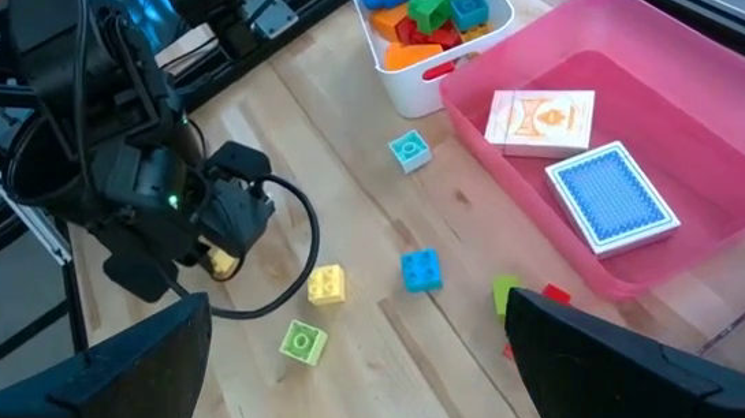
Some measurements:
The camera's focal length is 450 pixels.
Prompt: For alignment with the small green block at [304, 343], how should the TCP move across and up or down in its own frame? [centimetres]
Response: left 3.3 cm, then down 18.3 cm

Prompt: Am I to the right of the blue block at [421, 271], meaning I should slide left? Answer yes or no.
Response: no

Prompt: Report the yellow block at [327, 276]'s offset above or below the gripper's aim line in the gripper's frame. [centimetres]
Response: down 13.1 cm

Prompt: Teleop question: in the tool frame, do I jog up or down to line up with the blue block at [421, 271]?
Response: down

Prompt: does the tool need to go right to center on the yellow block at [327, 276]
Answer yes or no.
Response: no

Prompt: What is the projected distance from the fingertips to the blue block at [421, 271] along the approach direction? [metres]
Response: 0.272 m

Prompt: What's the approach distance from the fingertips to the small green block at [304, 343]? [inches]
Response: 10.3 in

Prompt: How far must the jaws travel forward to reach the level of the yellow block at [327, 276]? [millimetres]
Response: 299 mm

